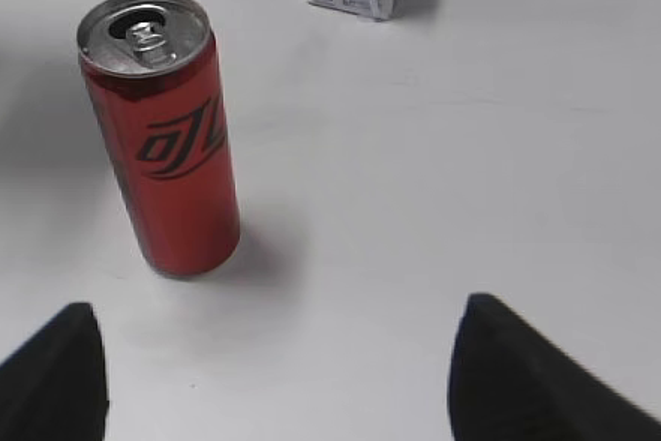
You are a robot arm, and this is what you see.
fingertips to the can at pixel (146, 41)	197 mm
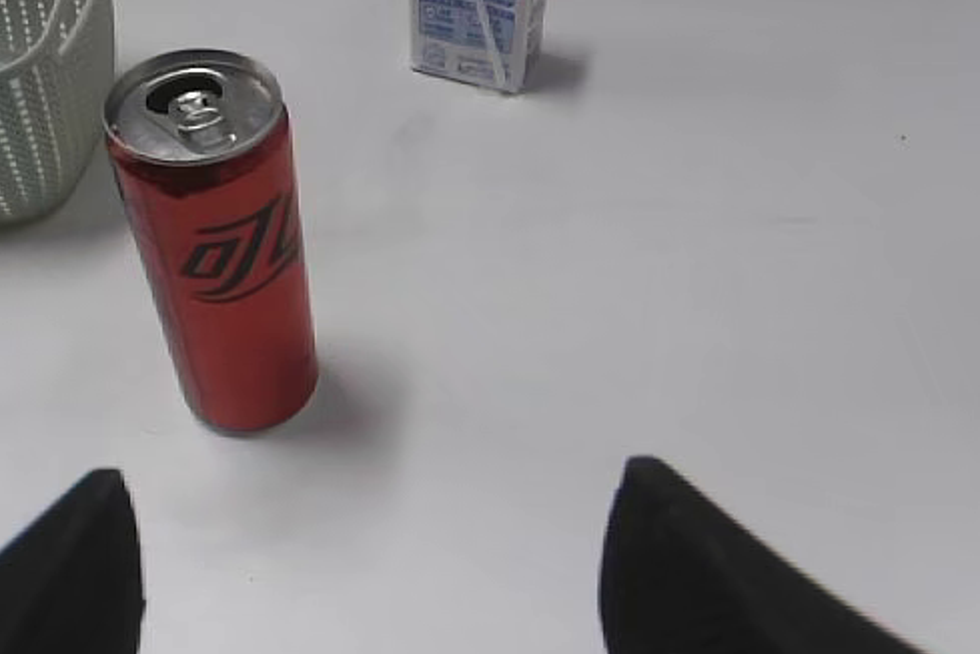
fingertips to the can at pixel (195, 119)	197 mm
